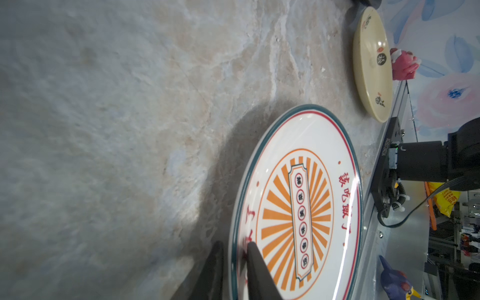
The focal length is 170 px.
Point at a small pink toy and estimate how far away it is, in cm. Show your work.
Pixel: (403, 64)
Opposite edges: (404, 50), (406, 79)
Size in pixels = sqrt((406 - 404)^2 + (79 - 50)^2) = 29 px
True size: about 5.6 cm
Distance = focal length * true size / size in pixels = 170 * 5.6 / 29 = 32.8 cm
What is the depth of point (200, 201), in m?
0.092
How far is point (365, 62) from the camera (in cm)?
26.5
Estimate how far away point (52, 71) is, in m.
0.061
